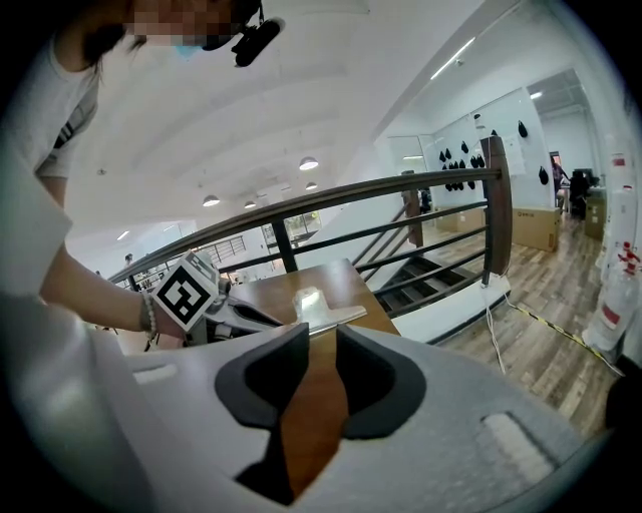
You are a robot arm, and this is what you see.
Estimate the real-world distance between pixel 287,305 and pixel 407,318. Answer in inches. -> 42.3 inches
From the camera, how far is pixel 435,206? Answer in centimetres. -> 303.5 centimetres
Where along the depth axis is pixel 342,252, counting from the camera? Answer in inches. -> 86.3 inches
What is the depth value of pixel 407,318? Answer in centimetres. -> 102.6 centimetres
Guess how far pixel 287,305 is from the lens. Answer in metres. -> 0.362 metres
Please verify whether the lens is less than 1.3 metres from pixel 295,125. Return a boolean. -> false
